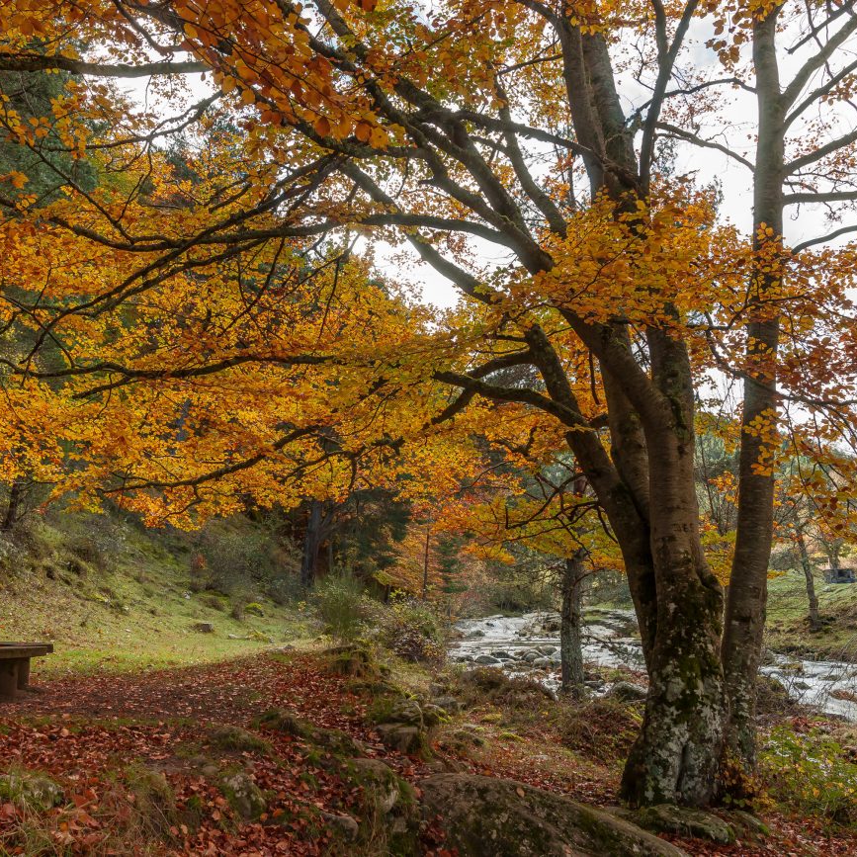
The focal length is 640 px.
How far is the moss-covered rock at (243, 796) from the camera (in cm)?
390.0
